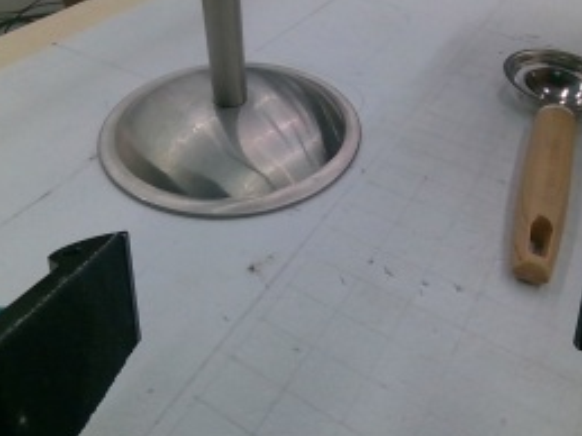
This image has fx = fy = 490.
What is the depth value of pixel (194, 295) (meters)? 0.207 m
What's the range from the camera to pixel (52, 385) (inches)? 2.7 in
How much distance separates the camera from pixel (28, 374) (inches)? 2.5 in
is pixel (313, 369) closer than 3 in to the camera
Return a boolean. False
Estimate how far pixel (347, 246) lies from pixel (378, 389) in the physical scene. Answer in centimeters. 7.2 cm
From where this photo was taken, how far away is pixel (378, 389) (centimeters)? 17.7 cm
